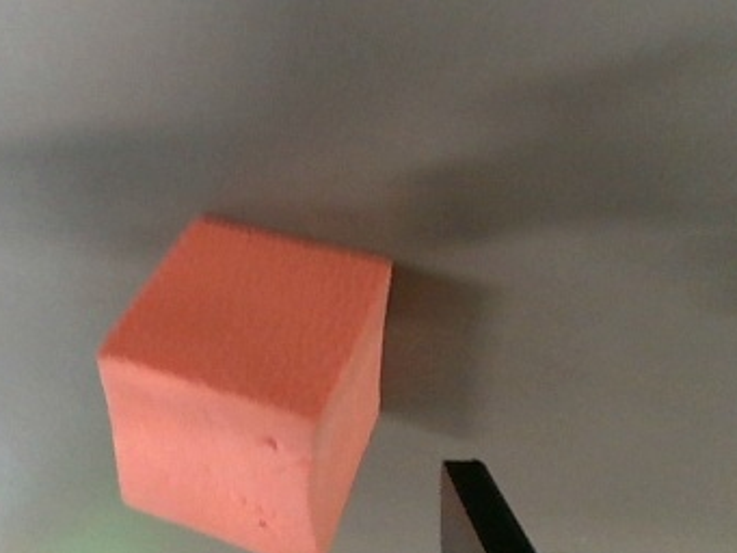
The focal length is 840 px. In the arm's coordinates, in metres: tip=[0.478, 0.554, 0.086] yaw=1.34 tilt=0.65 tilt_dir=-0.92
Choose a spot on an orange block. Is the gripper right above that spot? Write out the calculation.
Orange block: pixel (247, 387)
Spot straight below the gripper: (352, 219)
Error right in the picture ≈ -0.004 m
Error up in the picture ≈ -0.008 m
Picture right, in the arm's axes = (cos(yaw), sin(yaw)) = (cos(1.34), sin(1.34)) = (0.229, 0.973)
Picture up, in the arm's axes = (-sin(yaw), cos(yaw)) = (-0.973, 0.229)
Move = error right × picture right + error up × picture up = -0.004 × (0.229, 0.973) + (-0.008) × (-0.973, 0.229) = (0.007, -0.006) m
Target = tip + move = (0.478, 0.554) + (0.007, -0.006) = (0.485, 0.548) m
Distance to move = √(0.007² + (-0.006)²) = 0.009 m
Lined up (within 0.02 m)? 0.009 < 0.02, so yes
